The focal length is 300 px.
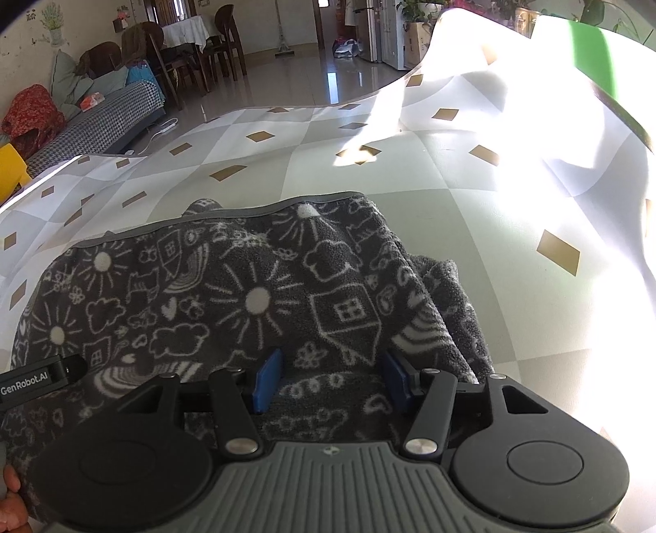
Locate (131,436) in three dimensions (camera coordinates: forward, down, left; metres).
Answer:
(0.051, 0.034, 0.044)

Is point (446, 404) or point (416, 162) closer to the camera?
point (446, 404)

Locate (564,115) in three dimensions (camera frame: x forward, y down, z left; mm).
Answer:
(258, -218, -301)

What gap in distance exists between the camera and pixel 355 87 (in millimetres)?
1761

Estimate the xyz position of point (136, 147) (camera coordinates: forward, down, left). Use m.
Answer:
(1.373, -0.790, 1.114)

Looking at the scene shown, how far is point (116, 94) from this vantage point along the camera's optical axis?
3.883 feet

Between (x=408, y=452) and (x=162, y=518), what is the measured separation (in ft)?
0.16

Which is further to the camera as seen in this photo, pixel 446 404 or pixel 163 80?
pixel 163 80

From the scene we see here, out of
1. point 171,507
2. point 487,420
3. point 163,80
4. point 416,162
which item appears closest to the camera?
point 171,507

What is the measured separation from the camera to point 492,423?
2.38 inches

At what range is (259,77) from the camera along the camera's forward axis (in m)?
2.31

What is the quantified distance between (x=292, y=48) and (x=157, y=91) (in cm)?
273.5

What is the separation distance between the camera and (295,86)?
6.220 feet

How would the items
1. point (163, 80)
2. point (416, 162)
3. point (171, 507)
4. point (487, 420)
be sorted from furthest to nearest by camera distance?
point (163, 80), point (416, 162), point (487, 420), point (171, 507)

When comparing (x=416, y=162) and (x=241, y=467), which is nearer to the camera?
(x=241, y=467)

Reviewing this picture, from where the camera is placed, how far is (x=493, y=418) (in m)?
0.06

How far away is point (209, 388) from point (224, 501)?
0.145ft

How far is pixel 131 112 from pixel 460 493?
6.535 ft

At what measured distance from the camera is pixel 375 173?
12.25 inches

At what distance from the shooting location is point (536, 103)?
0.30m

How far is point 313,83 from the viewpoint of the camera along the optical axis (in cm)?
193.5

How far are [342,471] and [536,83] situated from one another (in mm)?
494

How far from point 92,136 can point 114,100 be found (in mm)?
336
